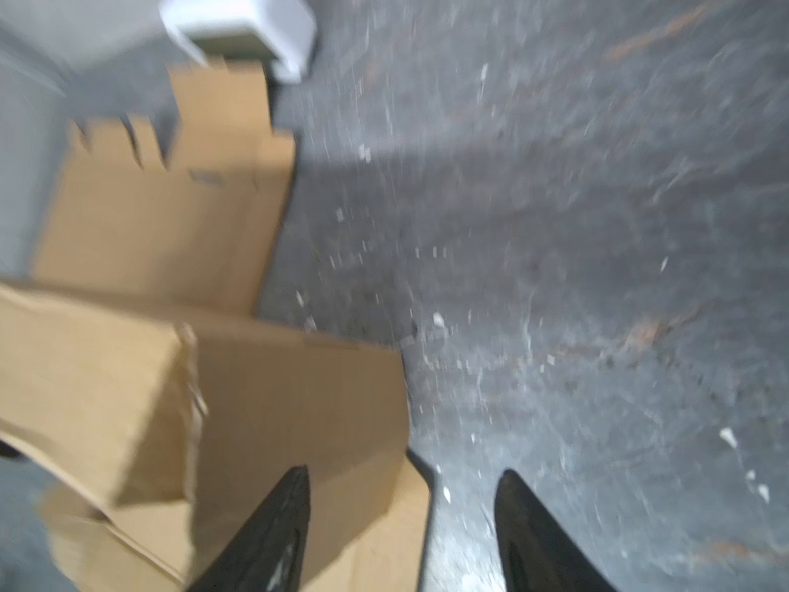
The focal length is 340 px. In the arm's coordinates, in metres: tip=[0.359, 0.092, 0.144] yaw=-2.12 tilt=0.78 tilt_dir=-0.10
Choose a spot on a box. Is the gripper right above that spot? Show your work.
Box: pixel (169, 401)
Going straight down, the gripper lands at: (481, 420)
Gap right in the picture ≈ -0.061 m
Gap up in the picture ≈ 0.021 m
Picture right, in the arm's axes = (cos(yaw), sin(yaw)) = (cos(-2.12), sin(-2.12)) = (-0.522, -0.853)
Picture up, in the arm's axes = (-sin(yaw), cos(yaw)) = (0.853, -0.522)
Move = gap right · picture right + gap up · picture up = -0.061 · (-0.522, -0.853) + 0.021 · (0.853, -0.522) = (0.050, 0.041) m
Target = tip + move = (0.359, 0.092) + (0.050, 0.041) = (0.409, 0.133) m
Length of the move = √(0.050² + 0.041²) = 0.065 m
Lined up (within 0.02 m)? 0.065 ≥ 0.02, so no
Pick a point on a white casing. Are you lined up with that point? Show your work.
White casing: pixel (199, 11)
Going straight down, the gripper lands at: (481, 420)
Gap right in the picture ≈ -0.204 m
Gap up in the picture ≈ 0.310 m
Picture right, in the arm's axes = (cos(yaw), sin(yaw)) = (cos(-2.12), sin(-2.12)) = (-0.522, -0.853)
Picture up, in the arm's axes = (-sin(yaw), cos(yaw)) = (0.853, -0.522)
Move = gap right · picture right + gap up · picture up = -0.204 · (-0.522, -0.853) + 0.310 · (0.853, -0.522) = (0.371, 0.012) m
Target = tip + move = (0.359, 0.092) + (0.371, 0.012) = (0.730, 0.104) m
Length of the move = √(0.371² + 0.012²) = 0.371 m
Lined up (within 0.02 m)? 0.371 ≥ 0.02, so no
